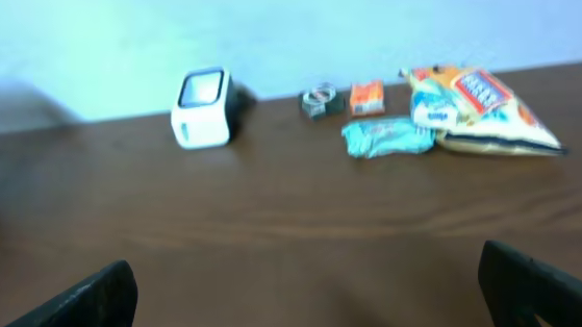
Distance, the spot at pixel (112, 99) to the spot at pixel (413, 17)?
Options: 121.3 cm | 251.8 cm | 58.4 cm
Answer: 58.4 cm
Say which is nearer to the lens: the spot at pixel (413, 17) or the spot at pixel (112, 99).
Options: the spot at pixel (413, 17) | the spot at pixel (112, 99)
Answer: the spot at pixel (413, 17)
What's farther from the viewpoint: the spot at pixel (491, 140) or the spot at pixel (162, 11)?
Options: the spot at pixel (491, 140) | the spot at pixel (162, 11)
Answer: the spot at pixel (162, 11)
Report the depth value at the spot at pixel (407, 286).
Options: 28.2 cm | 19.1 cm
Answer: 28.2 cm
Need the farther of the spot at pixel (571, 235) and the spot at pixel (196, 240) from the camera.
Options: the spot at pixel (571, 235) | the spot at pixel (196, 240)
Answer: the spot at pixel (196, 240)
